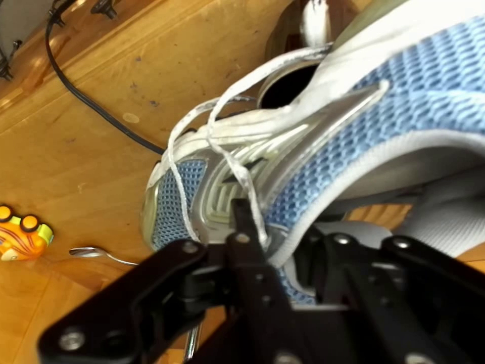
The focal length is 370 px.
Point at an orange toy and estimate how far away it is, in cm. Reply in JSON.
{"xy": [10, 233], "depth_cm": 59.4}
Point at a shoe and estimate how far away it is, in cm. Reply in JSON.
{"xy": [432, 76], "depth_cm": 12.9}
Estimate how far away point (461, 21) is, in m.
0.131
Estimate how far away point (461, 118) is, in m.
0.119
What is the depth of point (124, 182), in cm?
48.2
